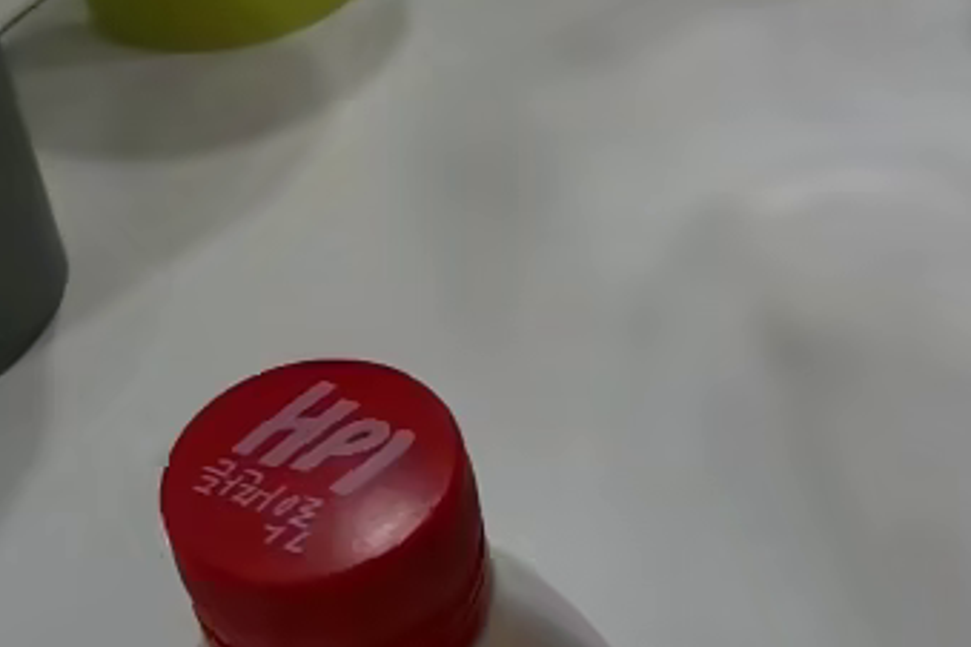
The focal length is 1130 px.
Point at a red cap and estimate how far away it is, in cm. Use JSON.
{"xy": [330, 539], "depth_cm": 10.1}
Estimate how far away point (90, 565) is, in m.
0.368
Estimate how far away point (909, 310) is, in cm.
41.8
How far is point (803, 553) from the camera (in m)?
0.352
